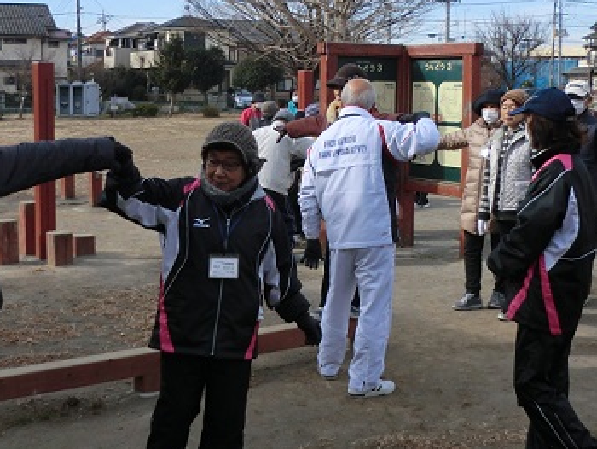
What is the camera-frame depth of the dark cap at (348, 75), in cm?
580.0
